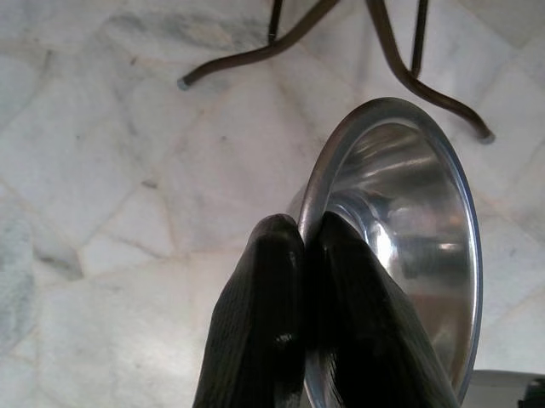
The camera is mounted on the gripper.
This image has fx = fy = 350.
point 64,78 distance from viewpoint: 80.9 cm
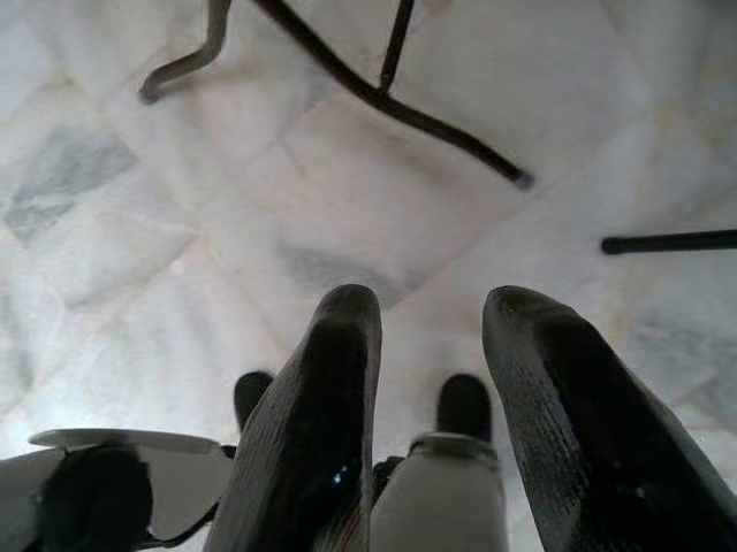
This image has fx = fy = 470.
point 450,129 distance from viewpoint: 58.0 cm
